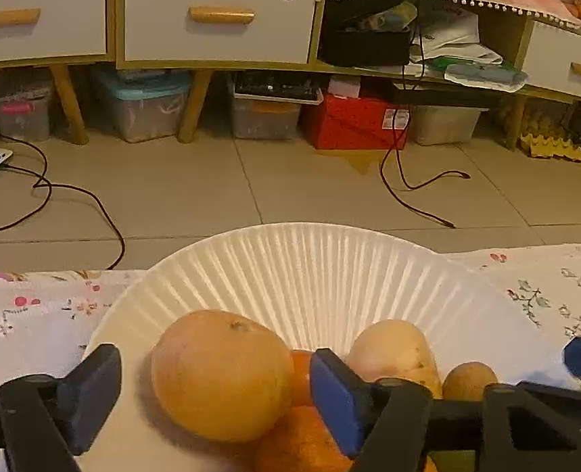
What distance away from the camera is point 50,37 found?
799 millimetres

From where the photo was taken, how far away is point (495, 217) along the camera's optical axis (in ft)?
3.341

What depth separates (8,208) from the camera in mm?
785

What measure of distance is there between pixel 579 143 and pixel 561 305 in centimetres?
136.8

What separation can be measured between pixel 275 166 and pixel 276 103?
0.139m

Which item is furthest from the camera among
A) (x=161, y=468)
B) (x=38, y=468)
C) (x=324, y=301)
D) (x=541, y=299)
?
(x=541, y=299)

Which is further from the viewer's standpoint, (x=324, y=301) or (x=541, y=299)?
(x=541, y=299)

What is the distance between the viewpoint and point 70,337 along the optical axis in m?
0.223

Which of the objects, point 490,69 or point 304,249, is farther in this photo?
point 490,69

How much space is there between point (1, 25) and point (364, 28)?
0.700 meters

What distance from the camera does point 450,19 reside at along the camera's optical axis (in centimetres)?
106.2

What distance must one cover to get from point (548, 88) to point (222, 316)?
1271 millimetres

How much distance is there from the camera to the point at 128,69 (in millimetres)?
893

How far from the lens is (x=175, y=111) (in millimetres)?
1022

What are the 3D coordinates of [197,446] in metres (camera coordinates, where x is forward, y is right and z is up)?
(0.175, -0.033, -0.079)

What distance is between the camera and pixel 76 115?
946 mm

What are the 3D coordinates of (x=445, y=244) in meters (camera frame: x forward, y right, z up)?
(0.913, 0.291, -0.015)

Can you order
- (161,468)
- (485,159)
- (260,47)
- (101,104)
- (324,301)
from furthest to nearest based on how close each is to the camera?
(485,159) → (101,104) → (260,47) → (324,301) → (161,468)

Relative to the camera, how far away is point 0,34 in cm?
76.0

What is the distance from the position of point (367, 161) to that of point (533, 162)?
547 mm

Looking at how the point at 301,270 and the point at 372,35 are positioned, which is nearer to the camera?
the point at 301,270

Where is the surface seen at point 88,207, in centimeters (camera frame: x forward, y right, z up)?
(82.7, -34.9, 5.1)

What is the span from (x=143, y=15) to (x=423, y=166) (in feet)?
2.259
